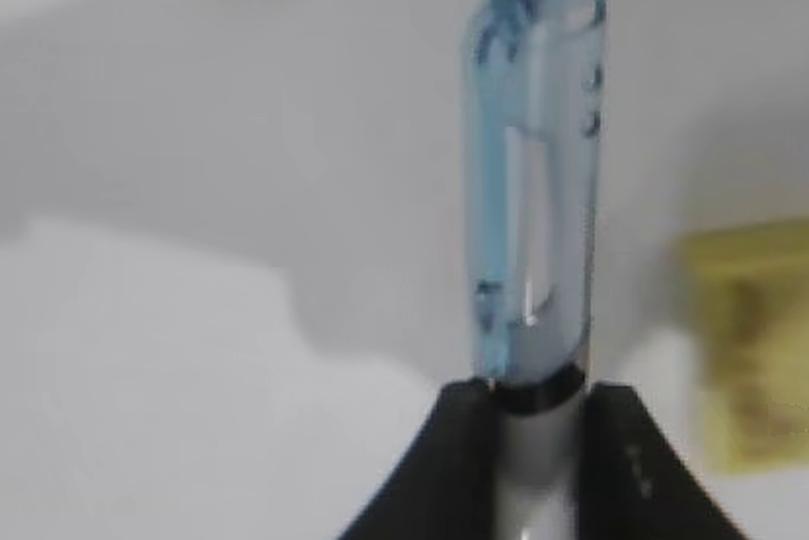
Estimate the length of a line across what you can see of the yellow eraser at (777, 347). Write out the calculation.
Actual size: about 3.5 cm
Opposite edges: (764, 225), (791, 463)
Size in the image = sqrt((791 - 764)^2 + (463 - 225)^2) = 240 px
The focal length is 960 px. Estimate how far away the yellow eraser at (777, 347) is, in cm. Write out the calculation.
Distance = focal length * actual size / size in the image = 960 * 3.5 / 240 = 14.0 cm
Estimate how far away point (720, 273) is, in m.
0.129
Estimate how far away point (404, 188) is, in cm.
13.1
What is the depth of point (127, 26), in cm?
12.1
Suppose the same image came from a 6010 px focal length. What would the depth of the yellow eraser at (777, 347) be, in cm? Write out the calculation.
Distance = focal length * actual size / size in the image = 6010 * 3.5 / 240 = 87.6 cm
